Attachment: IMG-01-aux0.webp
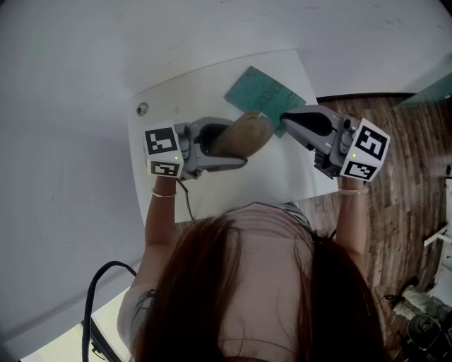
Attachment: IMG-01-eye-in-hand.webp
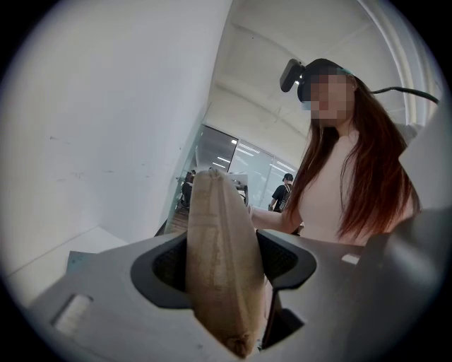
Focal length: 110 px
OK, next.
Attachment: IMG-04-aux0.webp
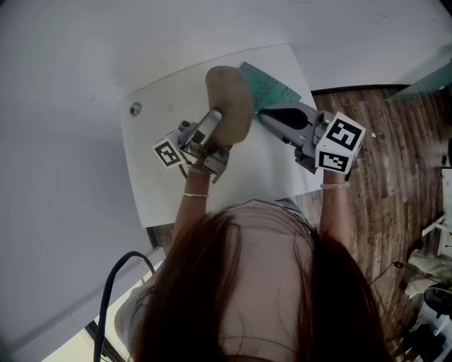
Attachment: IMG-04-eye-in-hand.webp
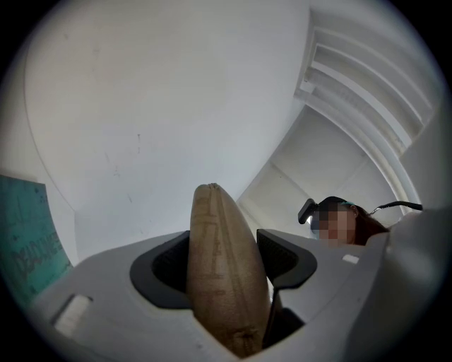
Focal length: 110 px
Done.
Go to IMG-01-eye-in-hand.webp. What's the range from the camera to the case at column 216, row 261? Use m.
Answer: around 0.06 m
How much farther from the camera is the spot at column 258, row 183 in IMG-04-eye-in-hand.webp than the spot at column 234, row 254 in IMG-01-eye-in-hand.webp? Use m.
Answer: 2.59 m
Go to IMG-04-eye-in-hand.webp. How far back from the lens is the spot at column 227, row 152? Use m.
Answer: around 0.67 m
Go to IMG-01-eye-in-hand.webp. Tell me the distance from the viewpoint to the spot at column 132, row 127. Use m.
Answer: around 0.37 m
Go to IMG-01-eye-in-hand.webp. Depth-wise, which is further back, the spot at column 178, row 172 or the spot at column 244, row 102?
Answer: the spot at column 244, row 102
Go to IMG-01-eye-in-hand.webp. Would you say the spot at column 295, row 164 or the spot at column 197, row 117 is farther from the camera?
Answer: the spot at column 295, row 164
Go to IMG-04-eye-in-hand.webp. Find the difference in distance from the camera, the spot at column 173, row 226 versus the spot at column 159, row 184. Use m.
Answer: around 0.51 m
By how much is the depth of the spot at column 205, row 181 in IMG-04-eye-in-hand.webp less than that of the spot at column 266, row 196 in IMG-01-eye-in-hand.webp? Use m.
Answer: 2.23 m
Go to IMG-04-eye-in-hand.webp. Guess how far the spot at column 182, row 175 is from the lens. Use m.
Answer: around 0.54 m
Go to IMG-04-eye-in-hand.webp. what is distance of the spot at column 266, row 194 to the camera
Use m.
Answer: around 2.59 m
